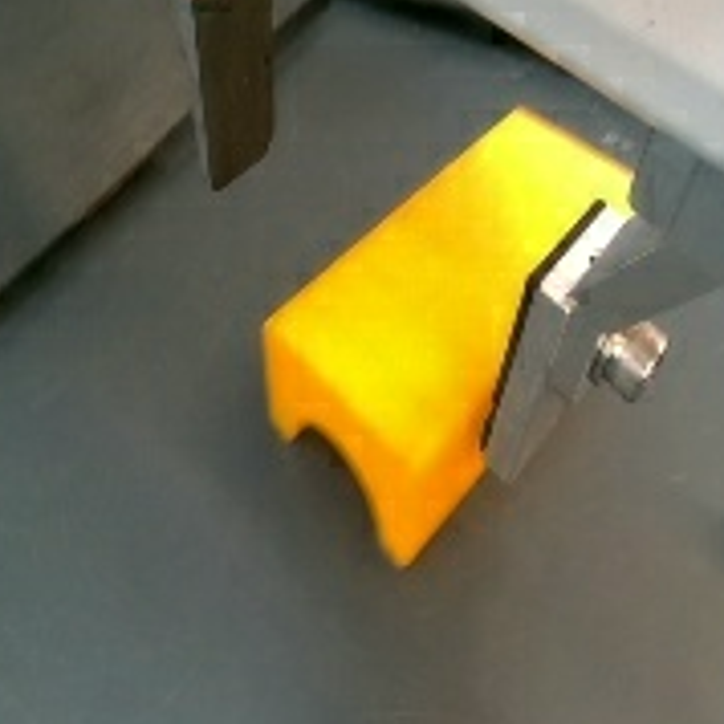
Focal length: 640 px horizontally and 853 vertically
Who's farther from the camera here, the spot at (x=237, y=217) or the spot at (x=400, y=571)? Use a full sentence.
Answer:
Depth comparison of the spot at (x=237, y=217) and the spot at (x=400, y=571): the farther is the spot at (x=237, y=217).
what is distance of the spot at (x=136, y=429) to the camera
(Unit: centimeters) Use a full sentence.
Answer:
Relative to the camera, the spot at (x=136, y=429) sits at a depth of 16.6 centimeters.
how far away is the spot at (x=612, y=303) from the camera in this shot
(Unit: centimeters) Use a full sentence.
Answer:
The spot at (x=612, y=303) appears at a camera distance of 9.9 centimeters.
How far away from the viewer does the spot at (x=498, y=270) sit (centimeters)? Use a full sentence.
Answer:
The spot at (x=498, y=270) is at a depth of 15.8 centimeters.
What depth would a depth sensor at the camera report for the spot at (x=522, y=608) (centimeters)? Use a full sentence.
Answer:
The spot at (x=522, y=608) lies at roughly 14.2 centimeters from the camera.
How far into the scene is the spot at (x=624, y=176), counting from the camera (centimeters)? Use a full sentence.
Answer:
The spot at (x=624, y=176) lies at roughly 17.9 centimeters from the camera.
In the actual world, the spot at (x=136, y=429) is how far from the spot at (x=612, y=303) (centimeters)? Use a full sentence.
Answer:
The straight-line distance between the spot at (x=136, y=429) and the spot at (x=612, y=303) is 12.0 centimeters.
